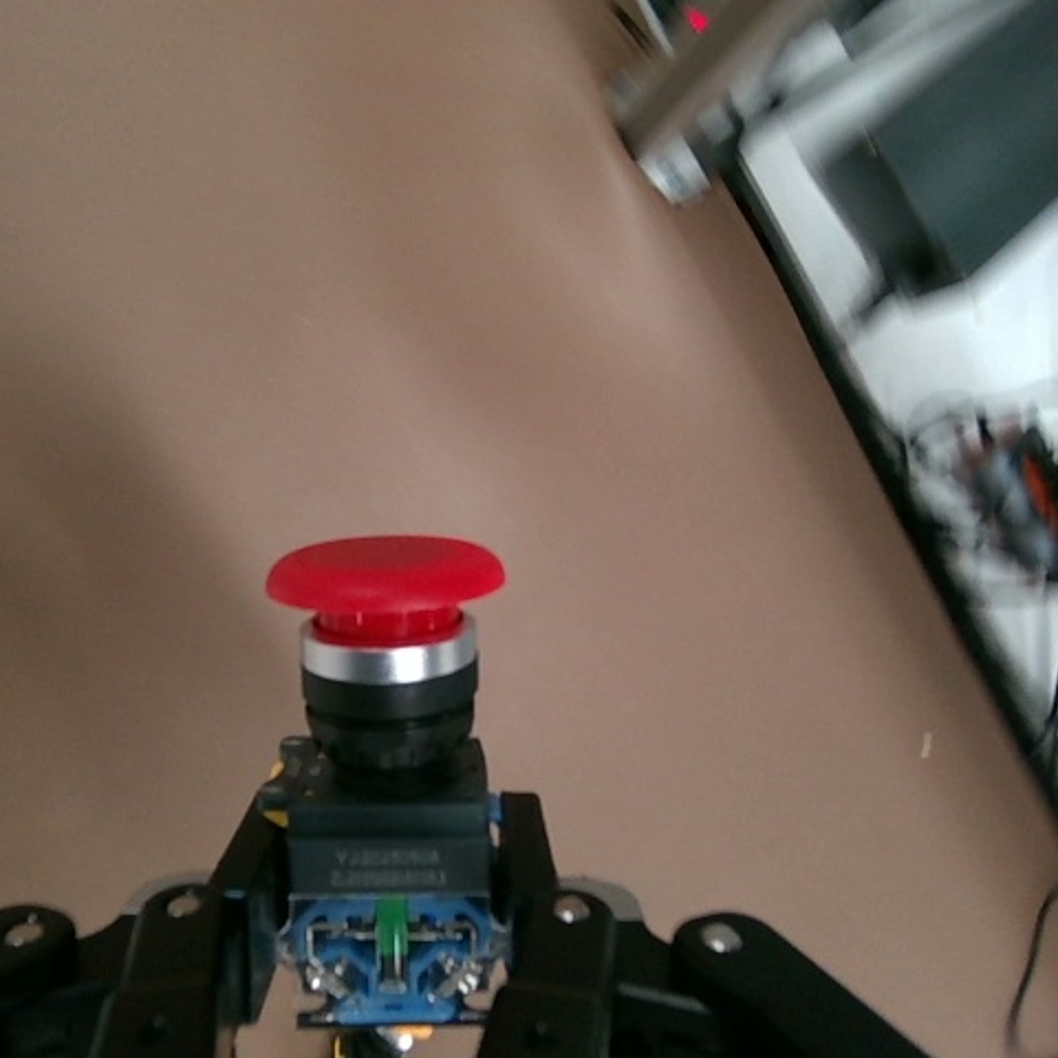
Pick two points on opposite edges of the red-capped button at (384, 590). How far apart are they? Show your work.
Actual size ~ 3.5 cm
Opposite edges: (267, 590), (490, 590)
Size in pixels = 490 - 267 = 223 px
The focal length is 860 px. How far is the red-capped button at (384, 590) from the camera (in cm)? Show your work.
Depth = focal length * actual size / size in pixels = 860 * 3.5 / 223 = 13.5 cm
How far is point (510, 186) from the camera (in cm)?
50.7
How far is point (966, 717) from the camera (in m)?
0.58
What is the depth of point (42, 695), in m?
0.46
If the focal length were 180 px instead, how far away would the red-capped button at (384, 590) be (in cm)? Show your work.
Depth = focal length * actual size / size in pixels = 180 * 3.5 / 223 = 2.8 cm
